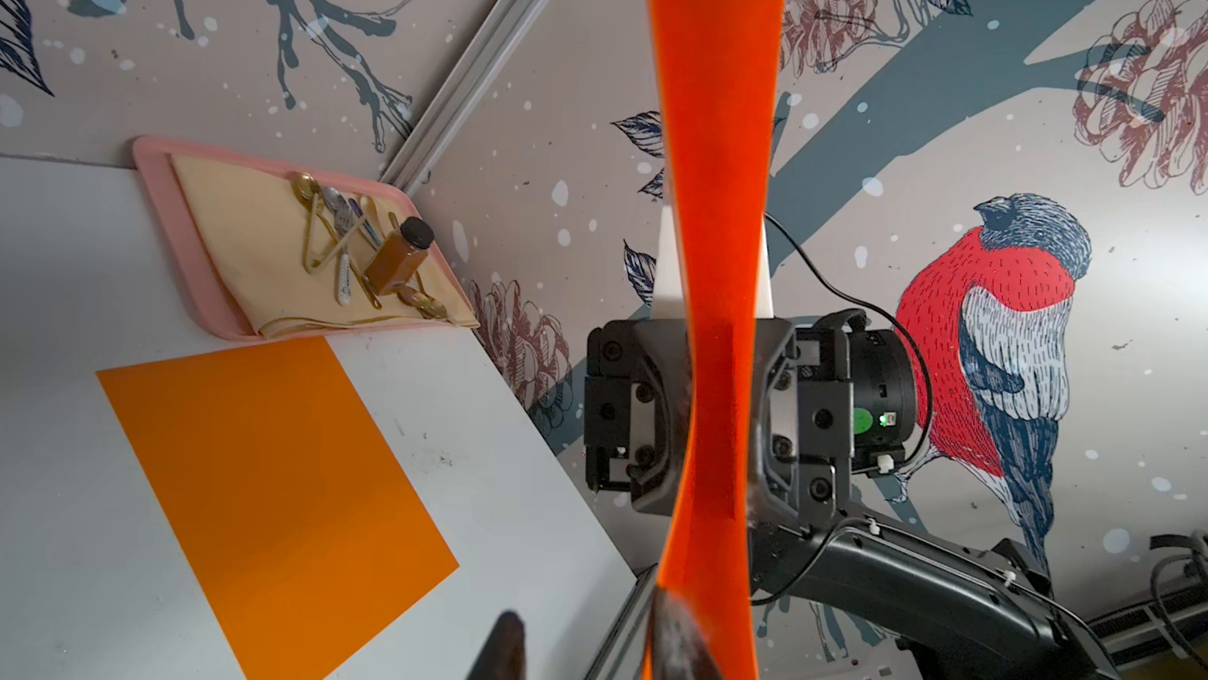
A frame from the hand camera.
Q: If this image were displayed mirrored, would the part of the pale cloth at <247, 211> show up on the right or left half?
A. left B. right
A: B
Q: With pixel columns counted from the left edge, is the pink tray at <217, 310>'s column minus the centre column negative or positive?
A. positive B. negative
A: B
